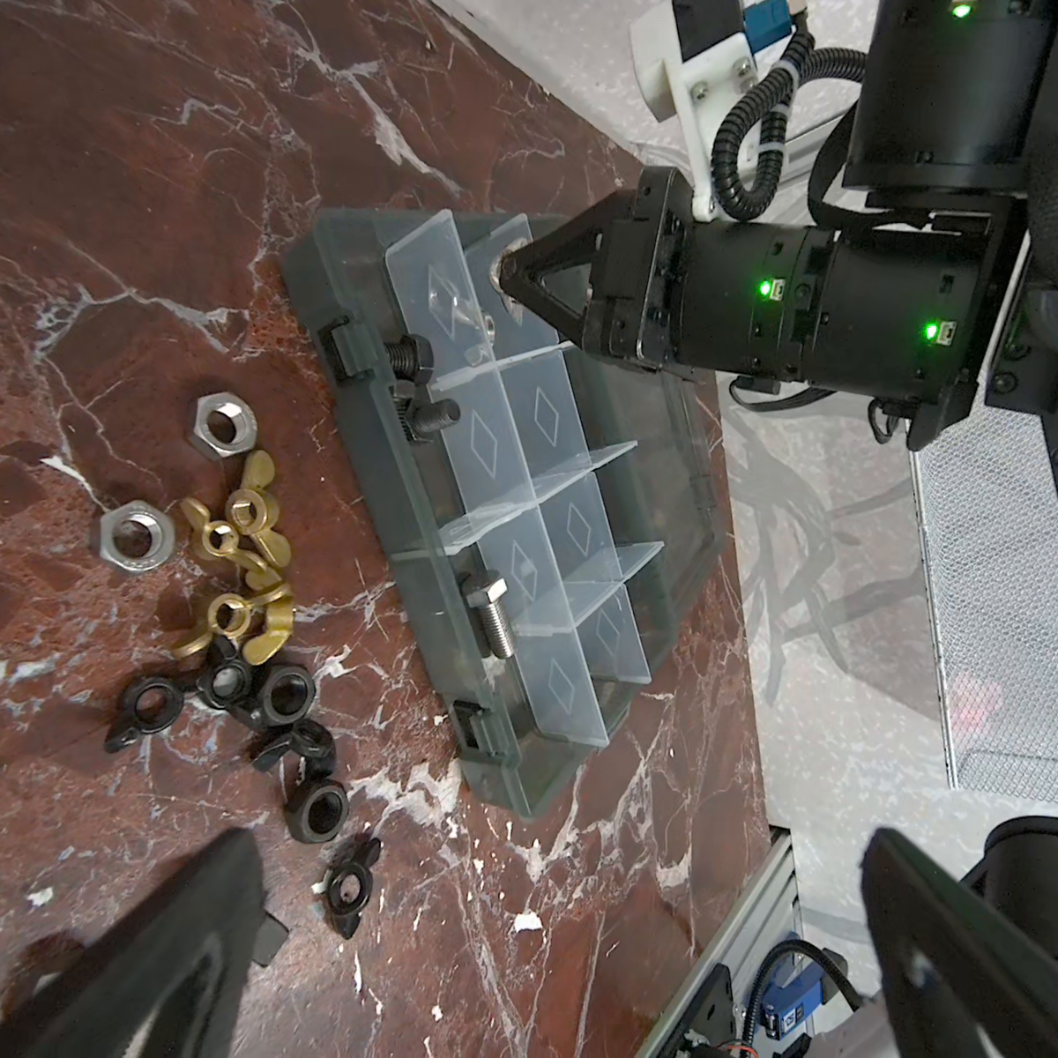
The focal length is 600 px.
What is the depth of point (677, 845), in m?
0.53
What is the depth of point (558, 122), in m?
0.48
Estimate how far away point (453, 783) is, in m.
0.34
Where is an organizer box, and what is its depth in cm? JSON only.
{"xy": [380, 477], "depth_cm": 29.2}
